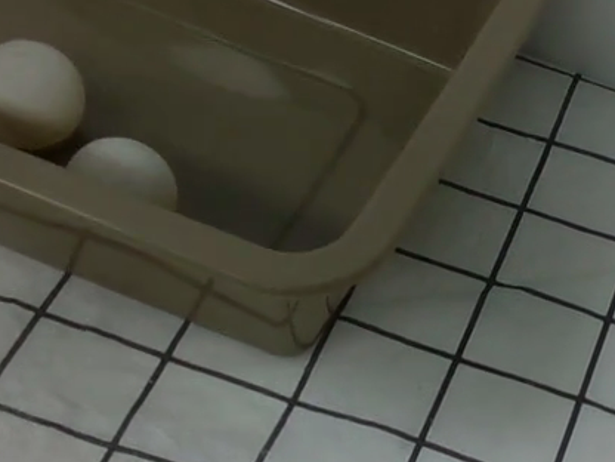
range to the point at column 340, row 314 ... 50 centimetres
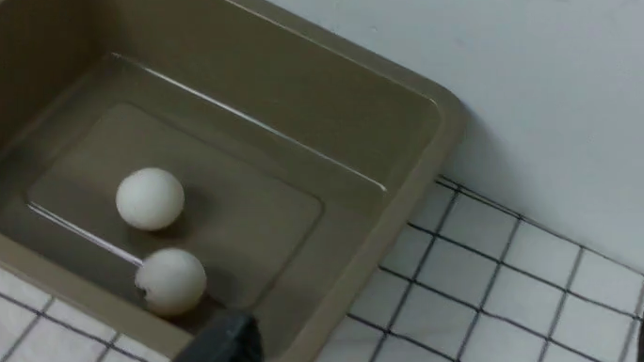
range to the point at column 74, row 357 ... 52 centimetres
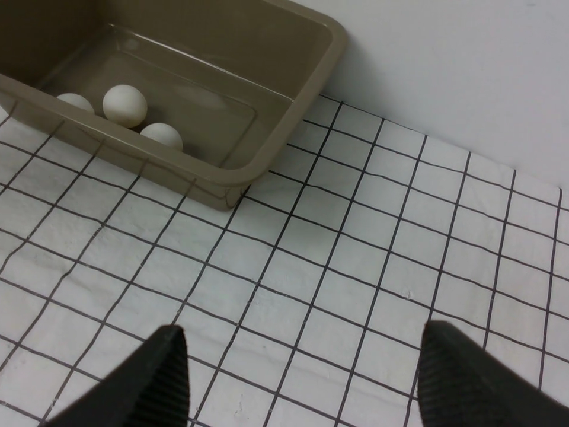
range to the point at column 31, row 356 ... 40 centimetres
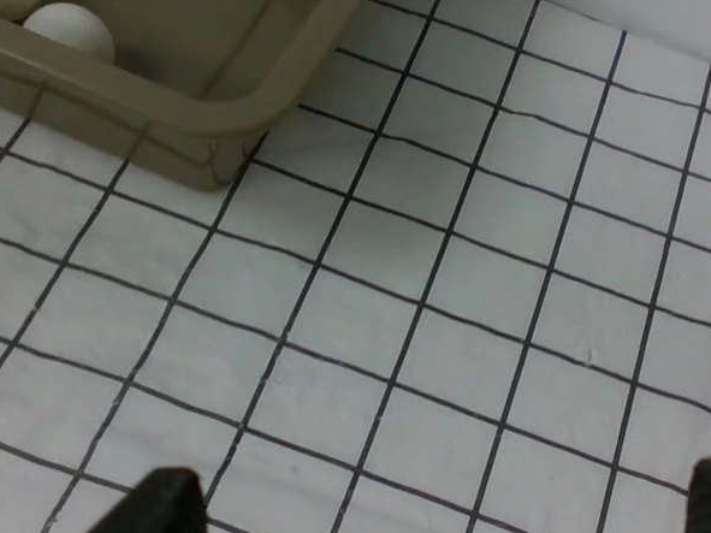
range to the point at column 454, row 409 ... 44 centimetres
